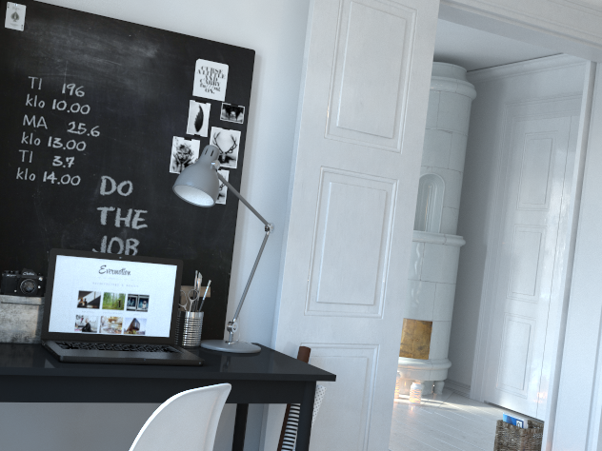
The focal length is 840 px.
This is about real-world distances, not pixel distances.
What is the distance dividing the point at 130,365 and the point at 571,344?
281 centimetres

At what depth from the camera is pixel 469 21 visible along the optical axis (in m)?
4.06

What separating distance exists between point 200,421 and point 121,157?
1.39m

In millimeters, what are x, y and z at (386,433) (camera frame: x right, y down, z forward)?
(376, 917, 3687)

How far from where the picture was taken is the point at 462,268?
739cm

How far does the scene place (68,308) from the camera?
2755 millimetres

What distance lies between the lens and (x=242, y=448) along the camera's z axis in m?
3.23

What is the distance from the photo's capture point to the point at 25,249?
3.00m

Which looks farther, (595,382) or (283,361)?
(595,382)

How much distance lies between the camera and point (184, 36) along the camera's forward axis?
323cm

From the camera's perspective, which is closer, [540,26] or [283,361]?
[283,361]

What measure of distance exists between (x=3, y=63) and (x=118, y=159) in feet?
1.66

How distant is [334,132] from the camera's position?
3.44 metres

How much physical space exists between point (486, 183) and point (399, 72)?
12.5 feet

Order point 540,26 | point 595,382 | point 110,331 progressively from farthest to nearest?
point 595,382 > point 540,26 > point 110,331

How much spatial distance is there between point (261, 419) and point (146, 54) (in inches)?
60.3

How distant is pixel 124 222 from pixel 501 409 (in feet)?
14.4

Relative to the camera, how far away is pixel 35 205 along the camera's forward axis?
119 inches

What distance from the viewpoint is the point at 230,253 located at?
3348 millimetres

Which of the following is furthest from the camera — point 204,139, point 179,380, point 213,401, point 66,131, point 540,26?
point 540,26

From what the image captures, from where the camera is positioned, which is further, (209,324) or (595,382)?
(595,382)

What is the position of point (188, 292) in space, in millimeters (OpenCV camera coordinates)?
(-413, 247, 3109)

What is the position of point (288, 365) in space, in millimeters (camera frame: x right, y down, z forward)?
(-43, 474, 2841)
